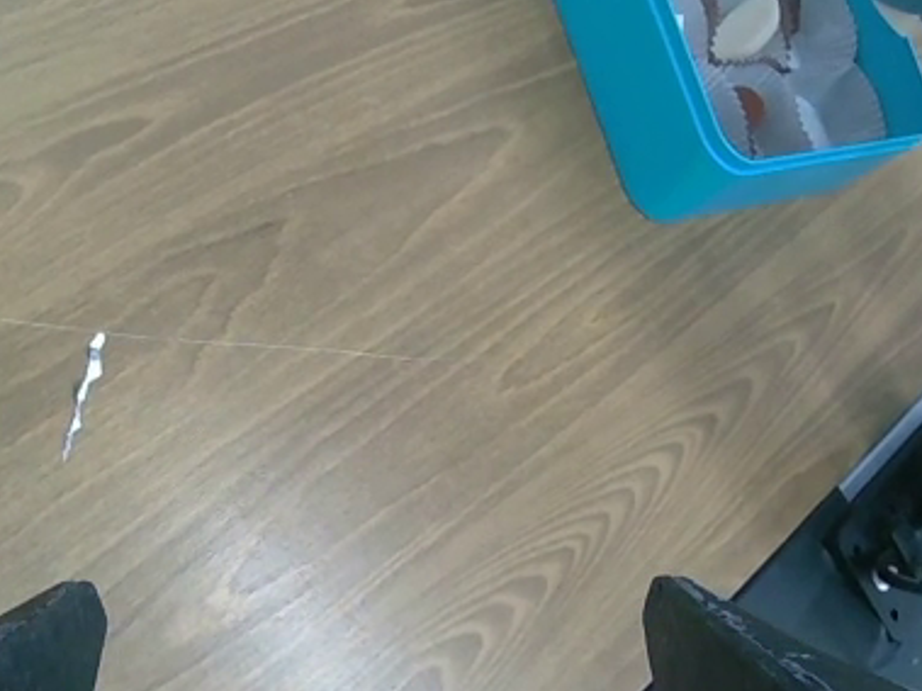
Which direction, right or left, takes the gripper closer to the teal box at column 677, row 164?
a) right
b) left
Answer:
a) right
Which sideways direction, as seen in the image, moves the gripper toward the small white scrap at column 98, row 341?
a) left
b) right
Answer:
a) left
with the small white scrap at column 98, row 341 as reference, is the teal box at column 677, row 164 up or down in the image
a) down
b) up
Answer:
b) up
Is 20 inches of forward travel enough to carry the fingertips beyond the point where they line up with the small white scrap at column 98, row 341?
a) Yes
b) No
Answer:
a) Yes
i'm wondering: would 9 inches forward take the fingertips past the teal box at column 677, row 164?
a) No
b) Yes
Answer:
a) No
